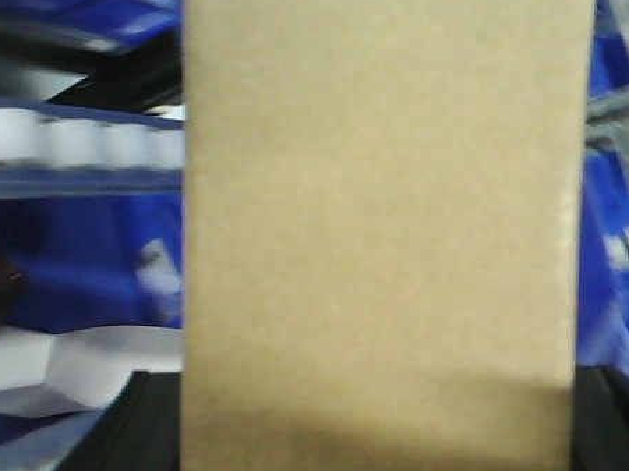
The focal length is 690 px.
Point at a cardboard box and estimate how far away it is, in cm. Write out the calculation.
Position in the image: (380, 194)
Edges: (186, 249), (576, 249)
Apparent span = 576 - 186 = 390 px
True span ~ 5.5 cm
Depth = focal length * true span / apparent span = 690 * 5.5 / 390 = 9.7 cm
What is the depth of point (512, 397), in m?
0.094
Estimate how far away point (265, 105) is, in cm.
9.7
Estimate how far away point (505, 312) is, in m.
0.095
